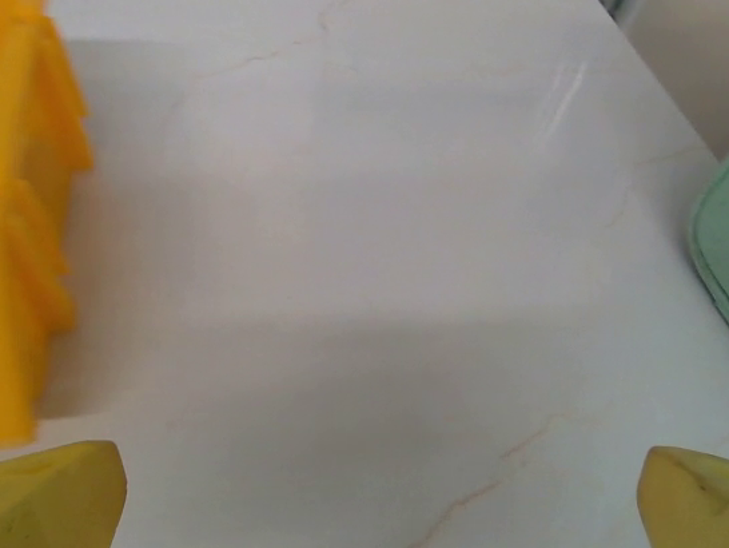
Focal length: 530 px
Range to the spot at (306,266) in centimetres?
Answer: 24.7cm
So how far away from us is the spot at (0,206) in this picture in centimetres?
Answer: 15.1cm
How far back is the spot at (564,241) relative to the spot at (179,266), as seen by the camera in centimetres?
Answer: 4.2cm
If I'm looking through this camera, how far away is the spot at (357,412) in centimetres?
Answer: 21.0cm
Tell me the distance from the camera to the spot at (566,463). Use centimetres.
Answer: 20.9cm
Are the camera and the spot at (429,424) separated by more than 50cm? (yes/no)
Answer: no
